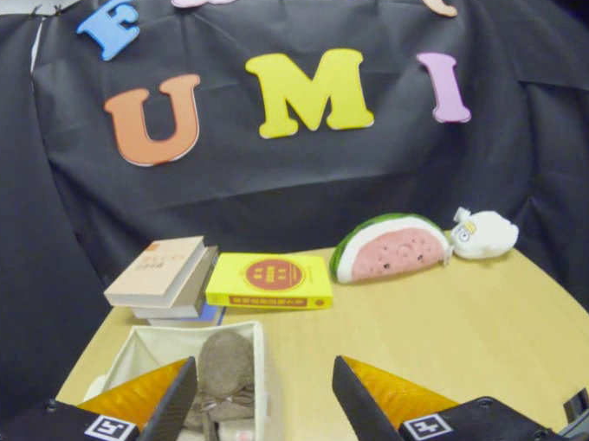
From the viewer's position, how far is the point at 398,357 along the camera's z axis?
16.19 inches

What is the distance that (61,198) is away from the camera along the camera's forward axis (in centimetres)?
73.5

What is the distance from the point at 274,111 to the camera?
789mm

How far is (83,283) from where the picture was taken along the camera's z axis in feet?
2.566

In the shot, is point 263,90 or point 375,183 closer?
point 263,90

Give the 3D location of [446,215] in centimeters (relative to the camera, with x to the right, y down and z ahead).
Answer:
(58.4, -3.1, 95.9)

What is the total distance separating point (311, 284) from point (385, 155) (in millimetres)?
554

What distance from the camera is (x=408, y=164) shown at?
87.5 centimetres

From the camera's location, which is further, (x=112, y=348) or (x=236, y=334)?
(x=112, y=348)

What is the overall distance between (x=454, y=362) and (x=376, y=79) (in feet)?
2.944

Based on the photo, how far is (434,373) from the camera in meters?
0.354

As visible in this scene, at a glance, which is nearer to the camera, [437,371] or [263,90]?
[437,371]

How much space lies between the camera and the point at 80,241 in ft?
2.615

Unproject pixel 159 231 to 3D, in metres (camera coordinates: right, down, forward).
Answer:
(-0.459, 0.037, 0.879)

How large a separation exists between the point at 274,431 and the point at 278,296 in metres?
0.312

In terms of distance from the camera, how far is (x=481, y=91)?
776 mm

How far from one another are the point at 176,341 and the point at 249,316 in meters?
0.262

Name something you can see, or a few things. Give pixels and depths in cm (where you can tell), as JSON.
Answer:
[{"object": "small white plush", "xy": [483, 234], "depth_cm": 61.8}, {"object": "watermelon-slice plush", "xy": [390, 249], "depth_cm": 61.9}, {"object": "wooden table", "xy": [455, 340], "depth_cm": 41.6}, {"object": "white fabric storage box", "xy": [268, 409]}, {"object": "yellow book", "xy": [271, 279], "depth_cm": 59.2}]
